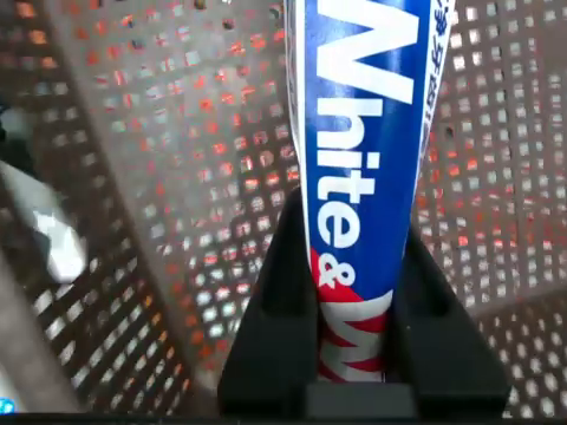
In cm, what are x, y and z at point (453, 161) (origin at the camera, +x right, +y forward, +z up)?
(9.7, 21.3, 2.9)

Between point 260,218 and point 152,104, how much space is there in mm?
80

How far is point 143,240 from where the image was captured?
0.214 meters

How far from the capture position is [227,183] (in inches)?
8.25

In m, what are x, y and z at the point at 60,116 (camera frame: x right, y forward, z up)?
(-0.099, 0.180, 0.043)

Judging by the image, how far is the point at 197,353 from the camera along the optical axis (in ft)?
0.766

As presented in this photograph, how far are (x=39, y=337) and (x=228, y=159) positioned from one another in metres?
0.111

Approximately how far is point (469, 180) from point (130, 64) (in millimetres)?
191

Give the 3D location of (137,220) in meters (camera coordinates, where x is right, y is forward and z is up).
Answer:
(-0.077, 0.211, -0.004)

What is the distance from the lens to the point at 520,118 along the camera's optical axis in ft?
0.682

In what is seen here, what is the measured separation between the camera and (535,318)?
0.741ft

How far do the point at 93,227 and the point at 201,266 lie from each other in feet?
0.195

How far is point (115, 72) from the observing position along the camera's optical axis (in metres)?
0.192

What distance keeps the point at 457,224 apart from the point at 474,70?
0.288 ft

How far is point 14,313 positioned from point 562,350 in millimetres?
263

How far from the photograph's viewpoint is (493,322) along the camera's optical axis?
0.753 ft

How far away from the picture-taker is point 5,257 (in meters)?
0.137

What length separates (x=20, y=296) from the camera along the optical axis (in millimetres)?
139
